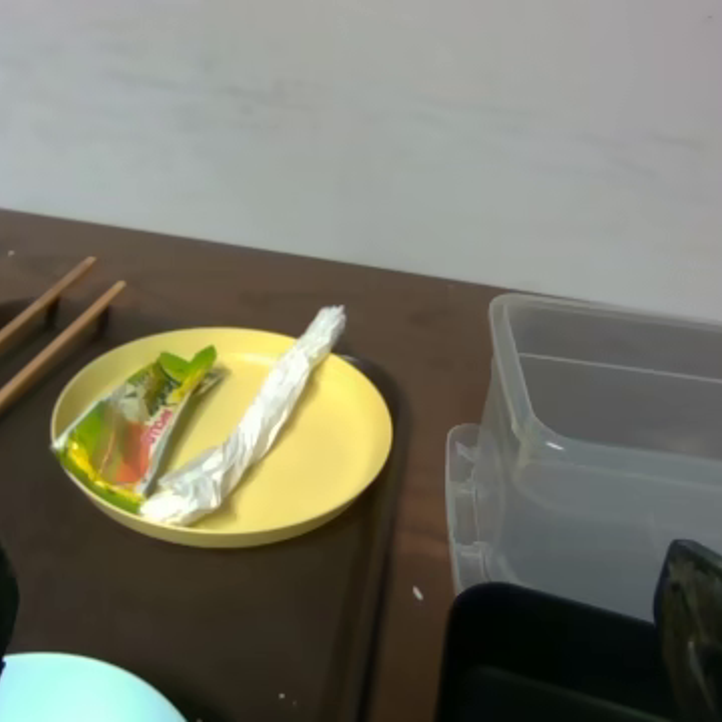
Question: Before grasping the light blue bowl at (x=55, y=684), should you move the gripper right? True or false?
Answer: False.

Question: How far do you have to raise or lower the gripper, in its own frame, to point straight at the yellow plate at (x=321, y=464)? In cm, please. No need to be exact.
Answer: Go 13 cm down.

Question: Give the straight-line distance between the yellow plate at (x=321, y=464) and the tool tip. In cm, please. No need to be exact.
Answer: 27 cm, roughly.

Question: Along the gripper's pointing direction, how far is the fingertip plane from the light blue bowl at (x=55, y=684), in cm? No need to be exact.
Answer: That'd be 6 cm.

